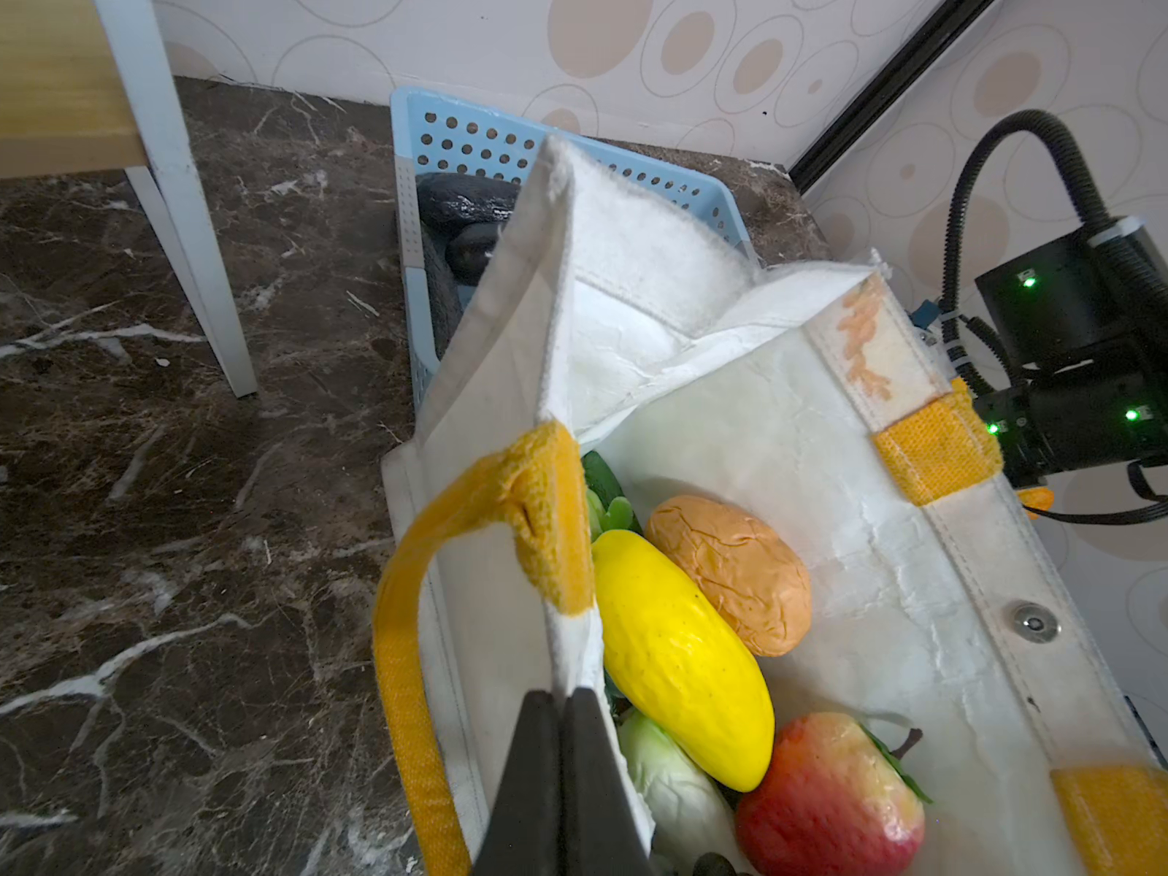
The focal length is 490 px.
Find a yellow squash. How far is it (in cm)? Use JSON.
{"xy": [682, 667], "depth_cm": 20.6}
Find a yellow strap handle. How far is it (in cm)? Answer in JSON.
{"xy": [522, 488], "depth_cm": 9.2}
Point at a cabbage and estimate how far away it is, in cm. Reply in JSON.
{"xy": [682, 798], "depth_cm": 21.1}
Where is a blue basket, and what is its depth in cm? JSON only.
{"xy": [449, 135], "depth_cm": 36.6}
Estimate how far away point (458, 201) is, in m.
0.36
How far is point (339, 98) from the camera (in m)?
0.41
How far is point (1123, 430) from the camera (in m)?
0.27
